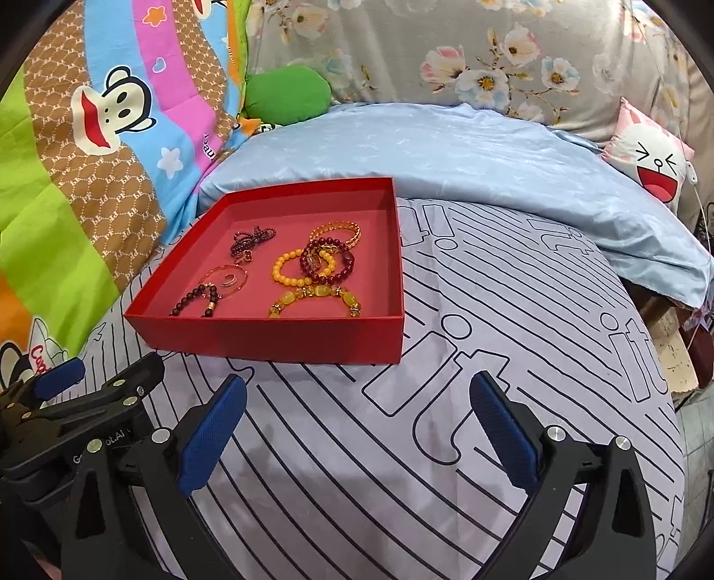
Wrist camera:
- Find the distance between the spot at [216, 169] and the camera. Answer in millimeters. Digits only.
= 487
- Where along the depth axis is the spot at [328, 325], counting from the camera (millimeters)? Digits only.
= 161
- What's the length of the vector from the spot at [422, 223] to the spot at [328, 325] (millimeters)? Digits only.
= 219
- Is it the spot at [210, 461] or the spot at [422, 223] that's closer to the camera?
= spot at [210, 461]
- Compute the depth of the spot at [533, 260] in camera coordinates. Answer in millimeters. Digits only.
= 265
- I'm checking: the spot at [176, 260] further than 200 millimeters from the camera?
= yes
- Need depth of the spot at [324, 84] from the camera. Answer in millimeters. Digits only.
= 840
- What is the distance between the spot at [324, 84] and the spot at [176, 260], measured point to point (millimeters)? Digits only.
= 999
